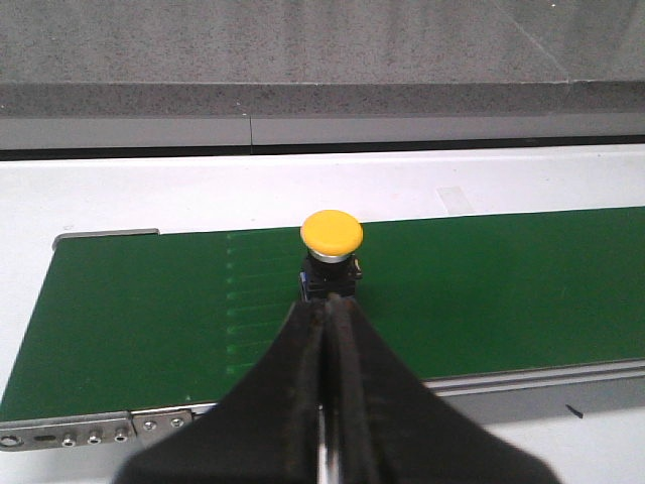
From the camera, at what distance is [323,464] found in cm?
10.0

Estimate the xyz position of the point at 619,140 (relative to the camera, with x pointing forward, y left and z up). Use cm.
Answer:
(66.9, -39.7, 10.6)

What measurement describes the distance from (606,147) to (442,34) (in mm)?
262

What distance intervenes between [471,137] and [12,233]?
0.53 m

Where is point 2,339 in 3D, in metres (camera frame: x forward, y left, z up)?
(0.396, 0.255, -0.095)

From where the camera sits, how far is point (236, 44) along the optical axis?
1.978 ft

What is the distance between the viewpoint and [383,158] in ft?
2.00

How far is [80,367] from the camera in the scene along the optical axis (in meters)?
0.31

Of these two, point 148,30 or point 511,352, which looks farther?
point 148,30

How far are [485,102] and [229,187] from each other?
0.31 metres

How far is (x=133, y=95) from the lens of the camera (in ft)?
1.73

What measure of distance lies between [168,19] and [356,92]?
0.28 metres

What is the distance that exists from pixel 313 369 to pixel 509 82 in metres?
0.56

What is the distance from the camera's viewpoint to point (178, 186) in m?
0.55

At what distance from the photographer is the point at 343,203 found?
1.781 feet

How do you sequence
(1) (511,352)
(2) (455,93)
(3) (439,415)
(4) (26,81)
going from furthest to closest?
1. (2) (455,93)
2. (4) (26,81)
3. (1) (511,352)
4. (3) (439,415)

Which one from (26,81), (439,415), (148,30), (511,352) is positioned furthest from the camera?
(148,30)

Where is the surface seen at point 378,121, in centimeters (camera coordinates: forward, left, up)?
(59.8, -6.7, 11.9)

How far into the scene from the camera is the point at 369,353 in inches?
3.42

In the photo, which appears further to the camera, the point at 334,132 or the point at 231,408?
the point at 334,132

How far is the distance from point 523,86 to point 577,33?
20.5 centimetres

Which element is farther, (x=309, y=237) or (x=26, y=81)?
(x=26, y=81)

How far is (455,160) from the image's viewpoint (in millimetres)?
615
